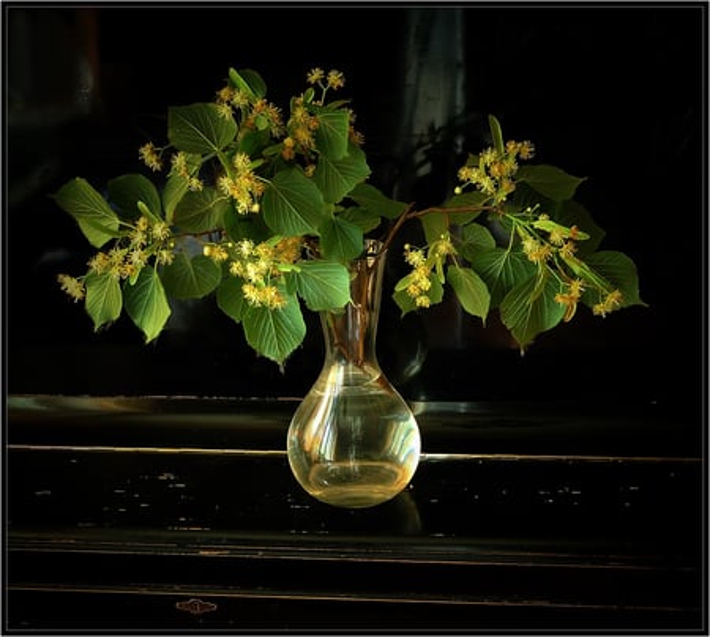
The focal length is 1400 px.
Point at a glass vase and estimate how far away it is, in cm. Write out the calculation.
Pixel: (354, 409)
Edges: (351, 506), (373, 242)
Span in the image = sqrt((373 - 351)^2 + (506 - 242)^2) = 265 px
True span: about 21.1 cm
Depth = focal length * true span / span in the image = 1400 * 21.1 / 265 = 111.5 cm
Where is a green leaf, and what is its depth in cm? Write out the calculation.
Pixel: (532, 308)
Edges: (515, 338), (551, 278)
Span in the image = sqrt((551 - 515)^2 + (338 - 278)^2) = 70 px
True span: about 5.4 cm
Depth = focal length * true span / span in the image = 1400 * 5.4 / 70 = 108.0 cm
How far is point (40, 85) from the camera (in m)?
1.41
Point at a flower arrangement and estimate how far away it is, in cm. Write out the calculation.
Pixel: (319, 219)
Edges: (59, 205), (631, 262)
Span in the image = sqrt((631 - 59)^2 + (262 - 205)^2) = 575 px
True span: about 44.2 cm
Depth = focal length * true span / span in the image = 1400 * 44.2 / 575 = 107.6 cm
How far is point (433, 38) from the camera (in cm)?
136.4
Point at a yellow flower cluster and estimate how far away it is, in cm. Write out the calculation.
Pixel: (257, 267)
Edges: (205, 246), (280, 276)
Span in the image = sqrt((280 - 205)^2 + (276 - 246)^2) = 81 px
True span: about 5.8 cm
Depth = focal length * true span / span in the image = 1400 * 5.8 / 81 = 100.2 cm
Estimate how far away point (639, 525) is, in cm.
113.1
